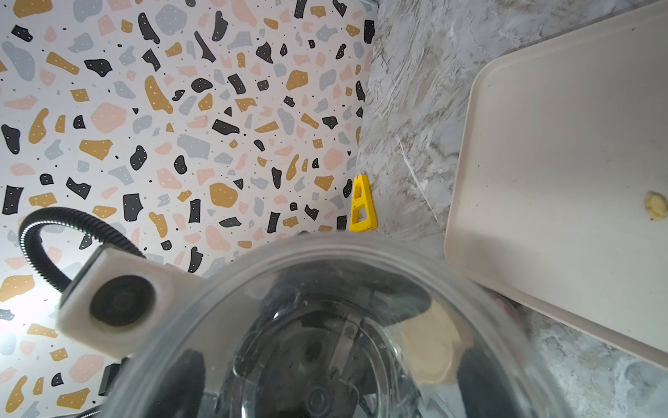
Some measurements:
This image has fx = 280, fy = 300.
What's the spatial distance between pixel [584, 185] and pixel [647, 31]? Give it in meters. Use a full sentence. The distance separating pixel [584, 185] and pixel [647, 31] is roughly 0.130 meters.
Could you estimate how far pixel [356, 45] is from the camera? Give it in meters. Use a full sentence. From where the picture was taken, pixel [356, 45] is about 0.749 meters away.
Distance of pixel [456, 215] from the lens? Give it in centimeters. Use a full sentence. Relative to the camera, pixel [456, 215] sits at a depth of 41.0 centimeters.
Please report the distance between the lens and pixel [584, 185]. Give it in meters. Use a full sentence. Relative to the camera, pixel [584, 185] sits at a depth of 0.276 meters.
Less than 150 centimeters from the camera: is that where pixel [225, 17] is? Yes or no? Yes.
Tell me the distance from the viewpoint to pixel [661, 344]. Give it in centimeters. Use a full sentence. The camera sees pixel [661, 344] at a depth of 22.4 centimeters.
